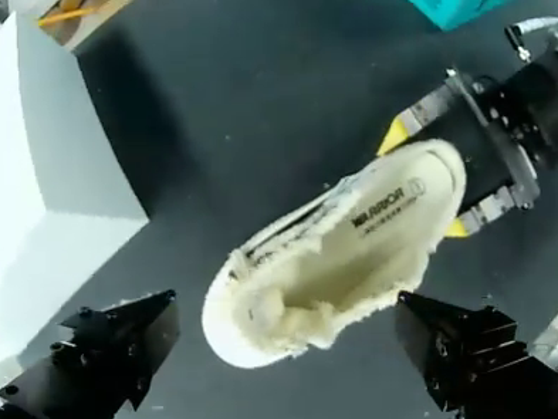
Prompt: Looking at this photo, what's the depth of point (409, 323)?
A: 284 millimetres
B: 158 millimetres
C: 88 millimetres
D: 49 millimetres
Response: C

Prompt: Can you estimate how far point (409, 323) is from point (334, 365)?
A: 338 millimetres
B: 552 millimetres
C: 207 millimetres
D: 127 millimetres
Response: C

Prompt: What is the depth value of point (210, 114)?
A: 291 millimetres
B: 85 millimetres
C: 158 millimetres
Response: A

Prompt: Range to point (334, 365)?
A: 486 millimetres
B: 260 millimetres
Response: B

